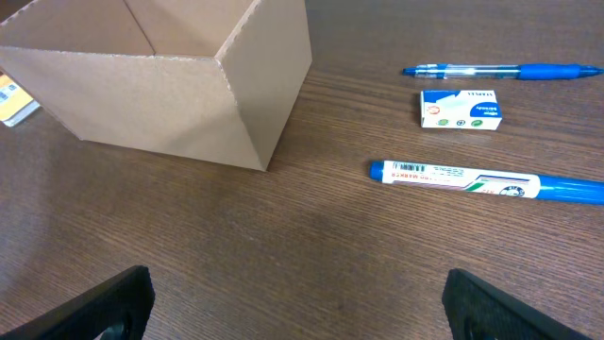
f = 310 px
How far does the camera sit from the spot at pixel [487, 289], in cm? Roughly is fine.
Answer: 8 cm
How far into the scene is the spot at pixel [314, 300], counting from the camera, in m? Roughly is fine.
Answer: 0.18 m
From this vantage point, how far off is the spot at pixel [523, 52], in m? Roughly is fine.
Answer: 0.27 m
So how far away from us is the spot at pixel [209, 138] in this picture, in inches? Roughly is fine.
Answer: 8 in
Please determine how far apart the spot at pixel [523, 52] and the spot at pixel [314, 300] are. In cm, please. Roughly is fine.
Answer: 27 cm
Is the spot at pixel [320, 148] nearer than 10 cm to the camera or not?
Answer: no
